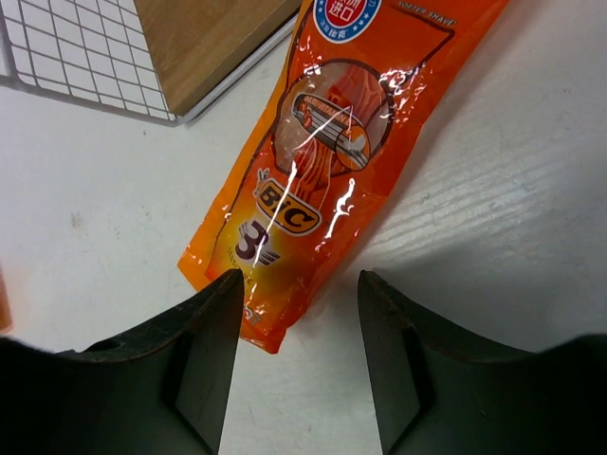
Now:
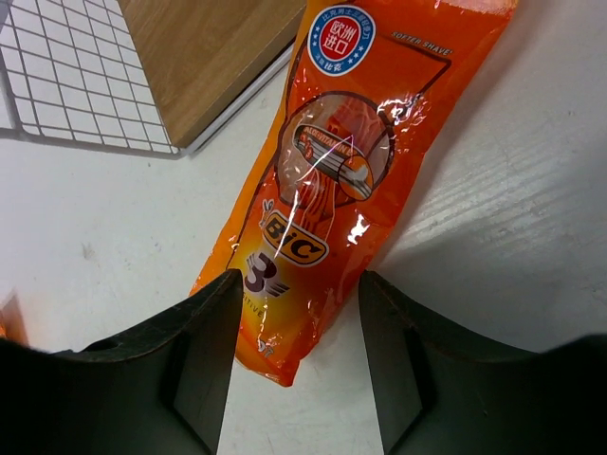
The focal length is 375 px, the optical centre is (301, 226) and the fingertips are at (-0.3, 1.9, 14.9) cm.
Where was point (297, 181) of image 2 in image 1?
[294, 149]
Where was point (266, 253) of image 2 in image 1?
[259, 221]
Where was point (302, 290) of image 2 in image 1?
[292, 259]
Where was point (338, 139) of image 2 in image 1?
[337, 109]
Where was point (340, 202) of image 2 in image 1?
[336, 172]
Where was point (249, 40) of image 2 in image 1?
[254, 7]
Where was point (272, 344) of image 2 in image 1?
[260, 312]
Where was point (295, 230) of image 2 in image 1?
[289, 199]
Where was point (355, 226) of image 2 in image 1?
[349, 195]
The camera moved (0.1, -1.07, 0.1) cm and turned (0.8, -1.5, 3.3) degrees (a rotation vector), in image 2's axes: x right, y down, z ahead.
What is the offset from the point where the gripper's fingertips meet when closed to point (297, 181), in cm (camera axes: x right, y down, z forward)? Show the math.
Match in image 1: (294, 149)
Lens distortion: small
Without the rotation = (294, 149) rotated by (-0.8, 1.5, -3.3) degrees = (300, 155)
Shift in y = 155 − 181 = -26 px
Pixels from centre = 155 − 226 = -71 px
Depth = (focal length × move down − pixels from centre × move ahead) ÷ shift = (375 × (-1.07) − (-71) × 0.1) ÷ (-26) = (-401.25 − (-7.1)) ÷ (-26) = -394.15 ÷ (-26) = 15.2 cm
Right of the camera = (x − centre x) × depth ÷ focal length = (297 − 301) × 15.2 ÷ 375 = -0.2 cm
Down from the camera = (y − centre y) × depth ÷ focal length = (181 − 226) × 15.2 ÷ 375 = -1.8 cm
From the fingertips = (right, down, depth) − fingertips = (-0.2, -1.8, 15.2) − (-0.3, 1.9, 14.9) = (0.1, -3.7, 0.3) cm
Between the fingers? no
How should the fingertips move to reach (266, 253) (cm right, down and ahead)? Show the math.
Match in image 1: (259, 221)
Lens distortion: small
Without the rotation = (259, 221) rotated by (-0.8, 1.5, -3.3) degrees = (269, 228)
Shift in y = 228 − 253 = -25 px
Pixels from centre = 228 − 226 = 2 px
Depth = (focal length × move down − pixels from centre × move ahead) ÷ shift = (375 × (-1.07) − 2 × 0.1) ÷ (-25) = (-401.25 − 0.2) ÷ (-25) = -401.45 ÷ (-25) = 16.1 cm
Right of the camera = (x − centre x) × depth ÷ focal length = (266 − 301) × 16.1 ÷ 375 = -1.5 cm
Down from the camera = (y − centre y) × depth ÷ focal length = (253 − 226) × 16.1 ÷ 375 = 1.2 cm
From the fingertips = (right, down, depth) − fingertips = (-1.5, 1.2, 16.1) − (-0.3, 1.9, 14.9) = (-1.2, -0.7, 1.2) cm
Between the fingers? maybe
